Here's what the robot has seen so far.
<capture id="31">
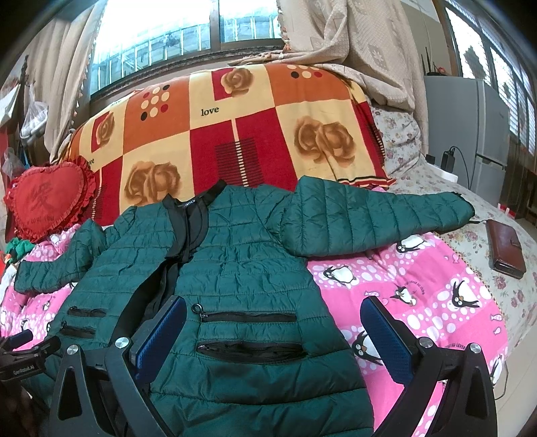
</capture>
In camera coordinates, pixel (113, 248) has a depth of 37.3 cm.
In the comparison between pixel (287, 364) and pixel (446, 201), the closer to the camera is pixel (287, 364).
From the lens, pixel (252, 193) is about 47.9 cm away.
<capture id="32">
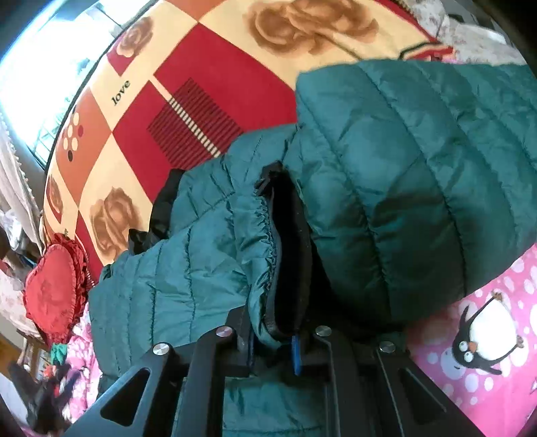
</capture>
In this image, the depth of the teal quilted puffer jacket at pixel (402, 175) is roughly 7.6 cm.
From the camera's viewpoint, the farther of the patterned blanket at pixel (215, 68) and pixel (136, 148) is pixel (136, 148).
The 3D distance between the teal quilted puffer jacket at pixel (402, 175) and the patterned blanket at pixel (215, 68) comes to 29.6 cm.
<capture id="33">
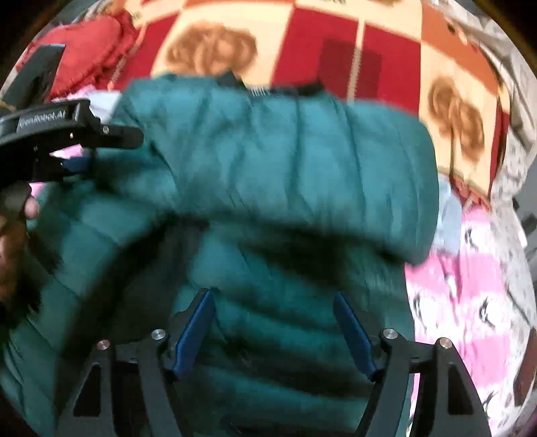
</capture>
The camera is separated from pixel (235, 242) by 15.1 cm.
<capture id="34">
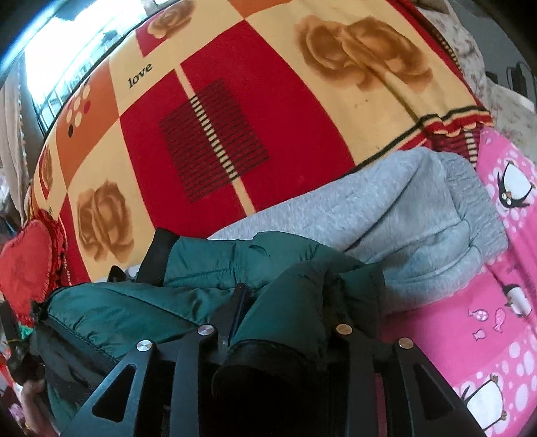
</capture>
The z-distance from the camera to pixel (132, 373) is 5.3 cm.
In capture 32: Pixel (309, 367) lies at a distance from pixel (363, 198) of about 7.4 cm.
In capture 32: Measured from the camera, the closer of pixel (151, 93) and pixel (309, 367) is pixel (309, 367).
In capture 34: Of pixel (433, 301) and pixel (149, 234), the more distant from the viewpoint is pixel (149, 234).
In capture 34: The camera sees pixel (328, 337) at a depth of 8.2 cm.
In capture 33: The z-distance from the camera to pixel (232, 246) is 14.9 cm.
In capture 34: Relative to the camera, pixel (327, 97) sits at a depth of 19.9 cm.
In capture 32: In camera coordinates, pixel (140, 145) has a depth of 28.0 cm.
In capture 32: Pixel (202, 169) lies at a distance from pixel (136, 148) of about 17.7 cm.
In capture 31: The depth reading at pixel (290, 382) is 15.8 cm.
